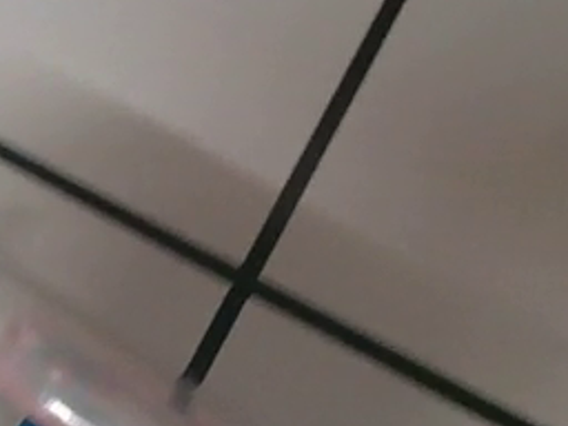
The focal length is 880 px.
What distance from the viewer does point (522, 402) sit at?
0.154 metres

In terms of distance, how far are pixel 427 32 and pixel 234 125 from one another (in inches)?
1.58

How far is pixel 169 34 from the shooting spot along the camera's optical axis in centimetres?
17.4

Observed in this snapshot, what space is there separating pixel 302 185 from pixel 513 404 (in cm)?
5.4

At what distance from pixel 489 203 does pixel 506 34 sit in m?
0.032

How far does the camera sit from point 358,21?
0.170m

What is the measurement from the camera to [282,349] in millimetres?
160

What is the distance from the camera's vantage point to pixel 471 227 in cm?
16.1

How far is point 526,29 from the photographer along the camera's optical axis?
16.6 centimetres

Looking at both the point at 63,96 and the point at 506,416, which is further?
the point at 63,96

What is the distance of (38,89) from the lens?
17.5cm

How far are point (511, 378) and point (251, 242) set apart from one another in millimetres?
52

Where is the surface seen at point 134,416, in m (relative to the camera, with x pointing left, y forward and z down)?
(0.020, 0.117, 0.028)

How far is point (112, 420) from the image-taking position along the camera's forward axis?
114mm

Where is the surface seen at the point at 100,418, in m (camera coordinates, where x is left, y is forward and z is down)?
(0.024, 0.114, 0.027)

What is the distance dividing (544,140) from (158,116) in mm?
72

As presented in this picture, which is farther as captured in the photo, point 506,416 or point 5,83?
point 5,83

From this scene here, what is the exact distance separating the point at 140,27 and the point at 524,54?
0.074 meters

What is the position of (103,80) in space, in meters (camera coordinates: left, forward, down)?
(0.036, 0.174, -0.026)

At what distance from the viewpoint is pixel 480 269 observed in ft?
0.522
